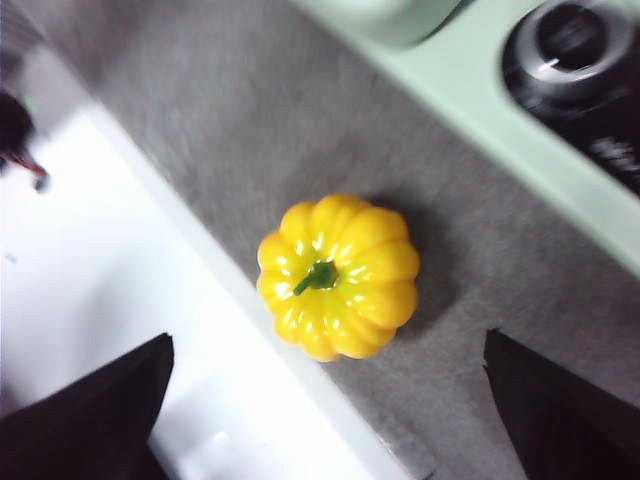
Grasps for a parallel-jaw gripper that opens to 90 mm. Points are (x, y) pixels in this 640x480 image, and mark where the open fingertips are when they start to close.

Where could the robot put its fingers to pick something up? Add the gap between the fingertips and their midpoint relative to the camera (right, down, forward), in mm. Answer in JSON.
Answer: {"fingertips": [[335, 367], [343, 185]], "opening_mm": 90, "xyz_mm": [6, 18, 223]}

